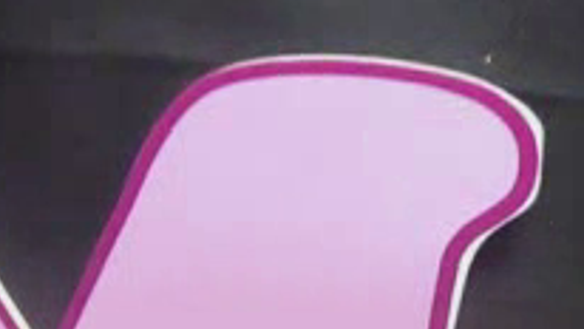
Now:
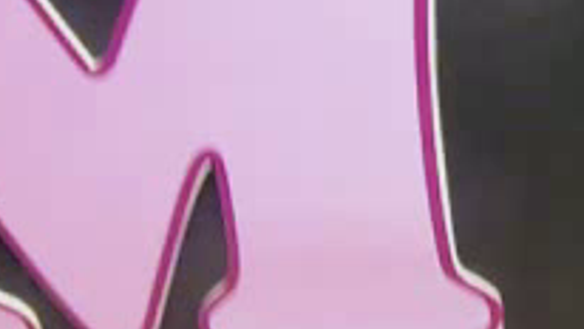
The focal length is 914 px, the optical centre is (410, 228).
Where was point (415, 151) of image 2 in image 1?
out of view
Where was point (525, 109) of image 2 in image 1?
out of view
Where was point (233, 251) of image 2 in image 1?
out of view
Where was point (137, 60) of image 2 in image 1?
out of view
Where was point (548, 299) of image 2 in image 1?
out of view
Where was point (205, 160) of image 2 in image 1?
out of view
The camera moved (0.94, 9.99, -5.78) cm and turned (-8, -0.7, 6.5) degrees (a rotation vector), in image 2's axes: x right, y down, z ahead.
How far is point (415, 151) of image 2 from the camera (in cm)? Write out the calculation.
Match in image 1: out of view, so can't triangulate
Estimated depth: about 39.2 cm
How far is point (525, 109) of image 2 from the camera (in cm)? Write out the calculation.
Match in image 1: out of view, so can't triangulate
Estimated depth: about 38.1 cm
